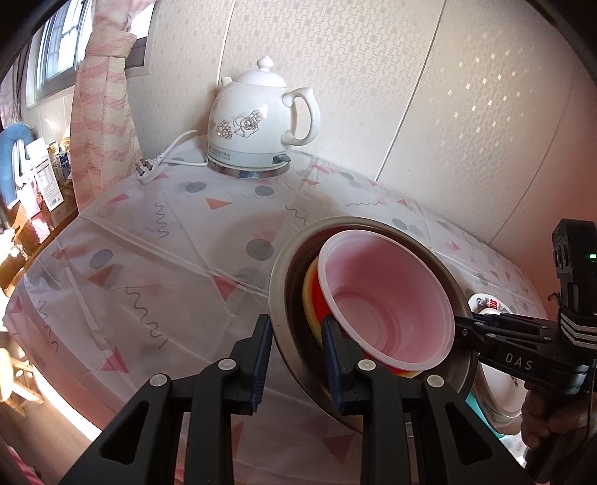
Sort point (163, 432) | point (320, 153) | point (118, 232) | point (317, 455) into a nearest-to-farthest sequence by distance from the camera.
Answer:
point (163, 432)
point (317, 455)
point (118, 232)
point (320, 153)

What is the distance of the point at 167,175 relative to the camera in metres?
0.300

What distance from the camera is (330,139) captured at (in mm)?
424

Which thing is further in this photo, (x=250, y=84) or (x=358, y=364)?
(x=250, y=84)

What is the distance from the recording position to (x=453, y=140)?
346 mm

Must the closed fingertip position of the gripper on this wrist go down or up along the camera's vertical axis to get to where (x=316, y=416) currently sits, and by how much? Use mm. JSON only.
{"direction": "down", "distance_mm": 82}

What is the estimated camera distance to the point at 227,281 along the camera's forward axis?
0.205 metres

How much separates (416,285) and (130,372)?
0.243 m

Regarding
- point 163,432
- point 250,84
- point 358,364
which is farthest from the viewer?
point 250,84

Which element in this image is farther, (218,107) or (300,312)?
(218,107)

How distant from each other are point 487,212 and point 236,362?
2.085 feet

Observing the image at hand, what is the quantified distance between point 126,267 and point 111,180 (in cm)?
29.8

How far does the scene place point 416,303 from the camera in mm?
172

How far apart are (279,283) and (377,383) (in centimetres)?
8.1

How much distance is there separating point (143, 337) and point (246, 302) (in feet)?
0.313

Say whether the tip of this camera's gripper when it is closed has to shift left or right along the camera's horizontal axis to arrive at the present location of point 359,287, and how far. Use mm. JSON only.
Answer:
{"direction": "right", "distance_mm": 53}

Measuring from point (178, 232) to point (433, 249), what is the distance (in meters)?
0.376

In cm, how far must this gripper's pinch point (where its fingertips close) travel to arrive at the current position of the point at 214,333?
7.9

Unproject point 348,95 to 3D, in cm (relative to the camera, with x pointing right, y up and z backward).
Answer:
(9.8, 31.8, -34.8)

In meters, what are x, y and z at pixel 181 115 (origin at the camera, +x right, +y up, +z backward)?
(-0.279, 0.352, -0.421)

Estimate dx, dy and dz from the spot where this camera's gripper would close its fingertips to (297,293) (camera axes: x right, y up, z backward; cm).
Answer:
(0.0, 1.5, -0.8)

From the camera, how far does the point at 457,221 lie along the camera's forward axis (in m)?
0.470

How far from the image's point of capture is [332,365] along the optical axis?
8.2cm

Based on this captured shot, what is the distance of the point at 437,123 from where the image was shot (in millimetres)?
335

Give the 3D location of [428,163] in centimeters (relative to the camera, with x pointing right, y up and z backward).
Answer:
(28.2, 20.9, -40.1)

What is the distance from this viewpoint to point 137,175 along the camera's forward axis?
0.266m

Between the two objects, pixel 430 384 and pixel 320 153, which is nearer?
pixel 430 384
